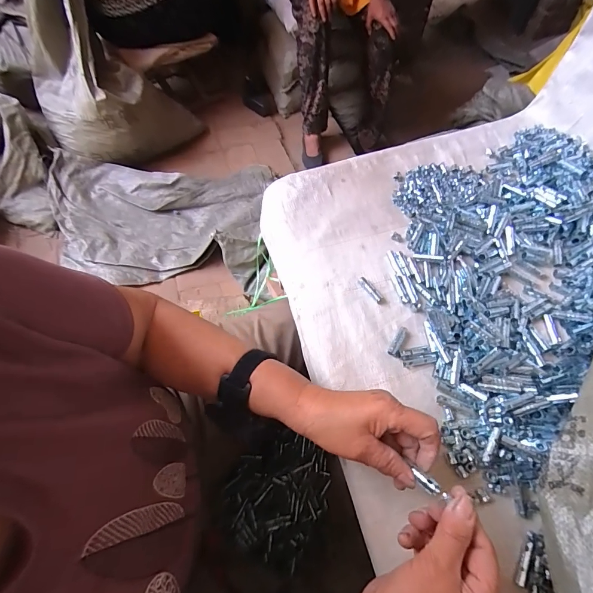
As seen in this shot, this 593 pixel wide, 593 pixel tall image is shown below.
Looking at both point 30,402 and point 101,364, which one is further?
point 101,364

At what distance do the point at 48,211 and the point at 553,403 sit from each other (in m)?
1.23

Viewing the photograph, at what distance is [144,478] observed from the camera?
324 mm

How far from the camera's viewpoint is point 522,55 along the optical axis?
182.3cm

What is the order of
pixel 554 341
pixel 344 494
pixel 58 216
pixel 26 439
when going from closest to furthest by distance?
pixel 26 439, pixel 554 341, pixel 344 494, pixel 58 216

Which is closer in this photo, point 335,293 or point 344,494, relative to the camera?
point 335,293

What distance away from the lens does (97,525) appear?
27.0 centimetres

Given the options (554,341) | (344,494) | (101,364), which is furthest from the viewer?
(344,494)

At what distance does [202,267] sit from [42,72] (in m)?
0.71

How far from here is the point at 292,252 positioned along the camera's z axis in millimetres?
528

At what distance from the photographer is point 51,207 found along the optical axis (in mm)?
1012

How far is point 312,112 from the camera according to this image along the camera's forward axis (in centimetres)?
119.1

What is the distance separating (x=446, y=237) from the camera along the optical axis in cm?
51.3

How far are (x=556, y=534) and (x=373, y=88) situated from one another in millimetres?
1334

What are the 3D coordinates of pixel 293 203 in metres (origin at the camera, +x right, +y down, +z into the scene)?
(-0.004, -0.143, 0.543)

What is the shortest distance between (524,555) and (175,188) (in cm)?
111.8

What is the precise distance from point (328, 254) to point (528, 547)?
40.0 cm

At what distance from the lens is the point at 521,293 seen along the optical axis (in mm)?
490

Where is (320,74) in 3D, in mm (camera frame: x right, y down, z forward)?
(75, -684, 1091)

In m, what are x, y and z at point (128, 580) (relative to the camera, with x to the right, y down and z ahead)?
(-0.129, 0.219, 0.273)

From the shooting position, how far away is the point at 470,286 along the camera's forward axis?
18.65 inches

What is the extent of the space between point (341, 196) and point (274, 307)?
0.21 meters

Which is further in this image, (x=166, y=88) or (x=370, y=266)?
(x=166, y=88)
